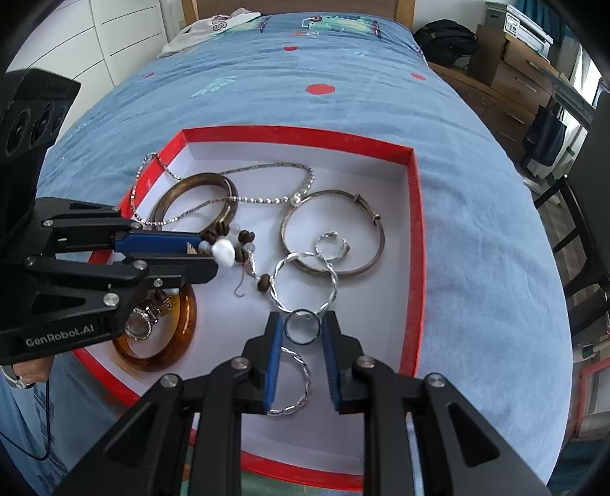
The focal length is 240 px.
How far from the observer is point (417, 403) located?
6.2 centimetres

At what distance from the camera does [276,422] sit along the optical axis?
99mm

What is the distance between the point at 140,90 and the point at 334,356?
2.420ft

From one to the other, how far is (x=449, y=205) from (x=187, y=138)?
239 millimetres

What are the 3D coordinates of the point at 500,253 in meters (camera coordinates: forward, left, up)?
(0.137, -0.158, 0.002)

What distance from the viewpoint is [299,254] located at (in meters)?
0.146

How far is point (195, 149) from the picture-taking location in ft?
0.630

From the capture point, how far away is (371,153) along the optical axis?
0.157 metres

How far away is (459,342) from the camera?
0.356 ft

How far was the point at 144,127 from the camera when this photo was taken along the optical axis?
0.259 meters

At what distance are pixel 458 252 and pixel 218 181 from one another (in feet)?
0.633

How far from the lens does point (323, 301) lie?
0.132m

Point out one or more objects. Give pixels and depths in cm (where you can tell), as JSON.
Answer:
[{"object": "amber bangle", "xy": [160, 343]}, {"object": "white bead", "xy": [223, 250], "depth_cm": 13.3}, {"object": "red-rimmed box", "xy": [297, 133], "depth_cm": 16.2}, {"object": "small ring", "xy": [300, 327]}, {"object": "silver bangle", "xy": [331, 234]}]

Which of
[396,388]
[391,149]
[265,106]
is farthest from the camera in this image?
[265,106]

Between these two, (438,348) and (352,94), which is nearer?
(438,348)

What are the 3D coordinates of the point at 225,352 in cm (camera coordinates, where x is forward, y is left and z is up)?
(12.0, 4.3, -5.4)

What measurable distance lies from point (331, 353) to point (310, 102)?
289 millimetres

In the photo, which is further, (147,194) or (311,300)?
(147,194)
